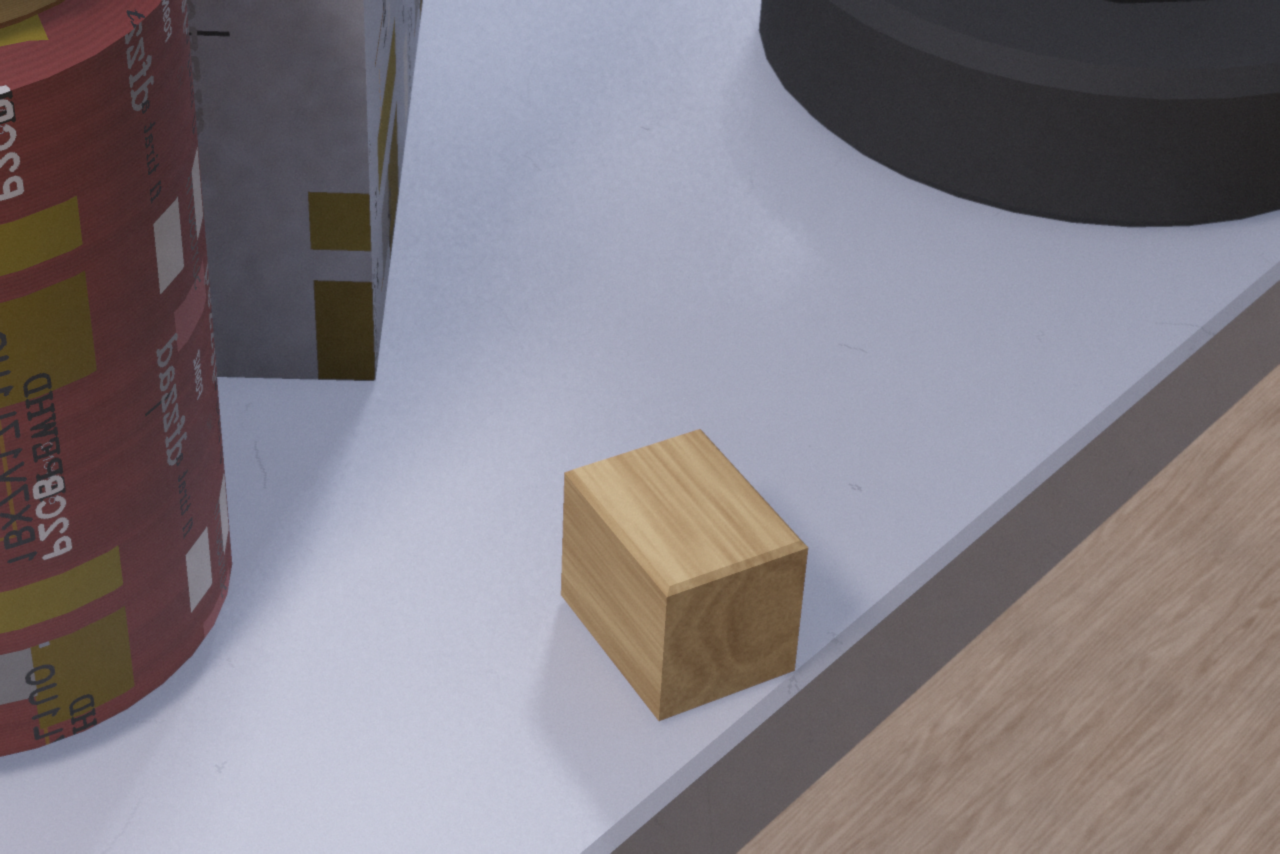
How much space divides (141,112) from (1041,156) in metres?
0.210

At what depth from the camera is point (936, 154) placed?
0.475 m

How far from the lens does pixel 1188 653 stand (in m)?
1.727

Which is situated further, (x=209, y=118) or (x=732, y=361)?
(x=732, y=361)

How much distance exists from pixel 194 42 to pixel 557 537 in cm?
9.7

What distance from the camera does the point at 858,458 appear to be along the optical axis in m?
0.417

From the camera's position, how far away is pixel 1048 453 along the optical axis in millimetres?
420

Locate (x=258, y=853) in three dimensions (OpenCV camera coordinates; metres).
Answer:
(-0.053, 0.059, 0.343)

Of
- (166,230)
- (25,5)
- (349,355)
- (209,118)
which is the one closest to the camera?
(25,5)

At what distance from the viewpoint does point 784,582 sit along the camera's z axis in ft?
1.183

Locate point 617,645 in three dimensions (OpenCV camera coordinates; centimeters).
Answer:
(-0.3, 3.3, 37.1)

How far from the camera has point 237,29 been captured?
15.13 inches

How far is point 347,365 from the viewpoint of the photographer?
425 mm

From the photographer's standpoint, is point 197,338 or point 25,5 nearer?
point 25,5

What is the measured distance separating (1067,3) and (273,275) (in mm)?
165

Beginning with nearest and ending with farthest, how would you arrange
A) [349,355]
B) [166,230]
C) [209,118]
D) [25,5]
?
[25,5], [166,230], [209,118], [349,355]

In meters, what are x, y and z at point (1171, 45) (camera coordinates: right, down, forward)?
(0.100, -0.072, 0.462)

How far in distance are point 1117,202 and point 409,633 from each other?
172mm

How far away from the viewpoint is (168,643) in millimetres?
357

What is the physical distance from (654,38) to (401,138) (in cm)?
7.5

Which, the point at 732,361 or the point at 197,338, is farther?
the point at 732,361

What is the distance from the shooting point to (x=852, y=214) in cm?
47.6

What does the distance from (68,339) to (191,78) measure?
0.040 meters
